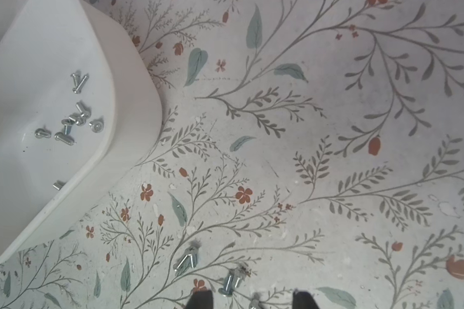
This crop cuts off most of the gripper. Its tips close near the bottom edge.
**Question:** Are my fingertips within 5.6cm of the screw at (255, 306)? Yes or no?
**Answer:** No.

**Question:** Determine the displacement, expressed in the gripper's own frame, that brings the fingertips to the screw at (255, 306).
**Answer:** 0.2cm to the right / 10.5cm down / 7.7cm forward.

